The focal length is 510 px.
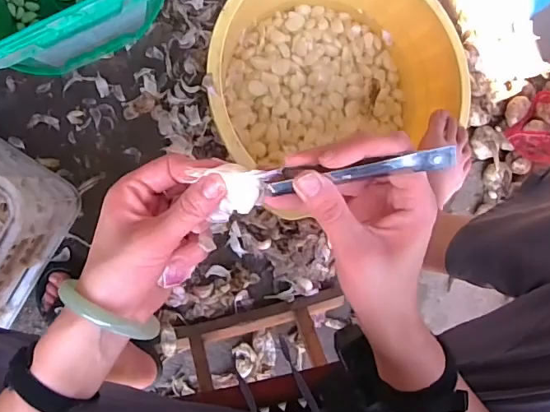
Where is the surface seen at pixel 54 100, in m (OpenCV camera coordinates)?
(-0.363, -0.173, 0.769)

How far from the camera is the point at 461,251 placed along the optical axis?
0.517 metres

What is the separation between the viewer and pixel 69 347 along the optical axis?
0.968 ft

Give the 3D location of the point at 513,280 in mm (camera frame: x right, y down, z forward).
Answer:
(233, 75, 449)

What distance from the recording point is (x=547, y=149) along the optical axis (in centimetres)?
78.7

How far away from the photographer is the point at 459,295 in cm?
91.2

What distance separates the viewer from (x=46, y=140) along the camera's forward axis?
76.9cm

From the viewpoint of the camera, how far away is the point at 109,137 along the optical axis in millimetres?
787

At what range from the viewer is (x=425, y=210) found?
0.283 m

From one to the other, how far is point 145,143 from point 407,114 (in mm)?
440

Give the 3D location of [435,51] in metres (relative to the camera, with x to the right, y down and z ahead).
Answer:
(0.253, -0.226, 0.723)

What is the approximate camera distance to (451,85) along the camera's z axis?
712mm

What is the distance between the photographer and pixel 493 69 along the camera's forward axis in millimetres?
902
